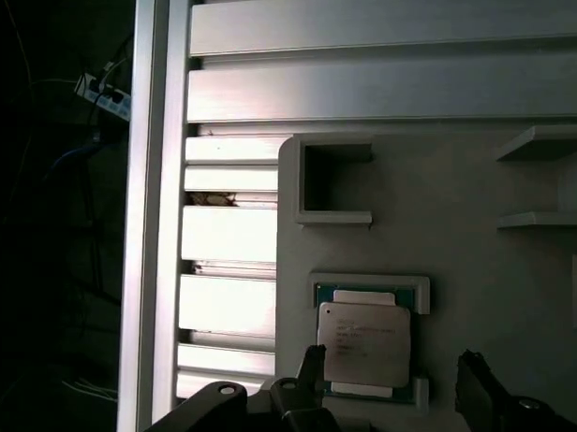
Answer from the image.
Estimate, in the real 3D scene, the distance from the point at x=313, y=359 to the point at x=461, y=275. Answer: 8.3 centimeters
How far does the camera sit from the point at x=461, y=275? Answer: 17.1 centimeters
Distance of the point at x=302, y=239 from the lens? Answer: 18.8 centimeters
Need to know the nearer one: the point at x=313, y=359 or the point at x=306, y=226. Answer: The point at x=313, y=359
